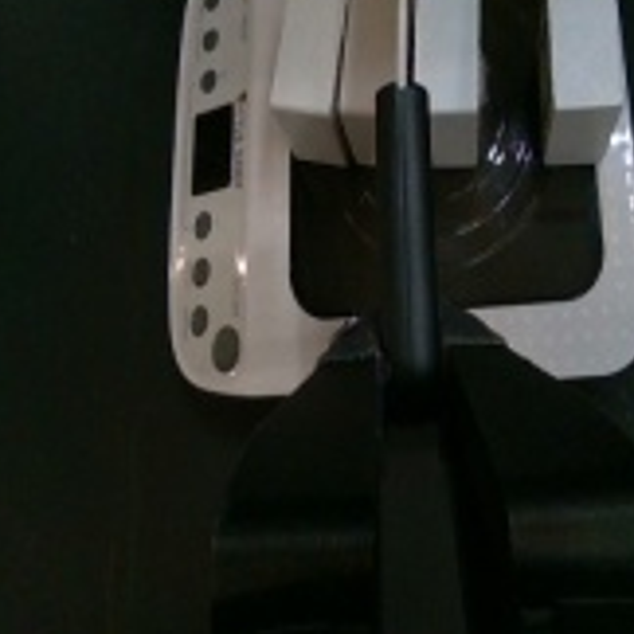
Report the depth value at the point at [538, 322]. In mm, please.
209 mm

Report the depth value at the point at [463, 25]. In mm, please.
196 mm

Report the depth value at the point at [581, 600]. In mm, please.
72 mm

Report the depth value at the point at [307, 236]. In mm, please.
238 mm

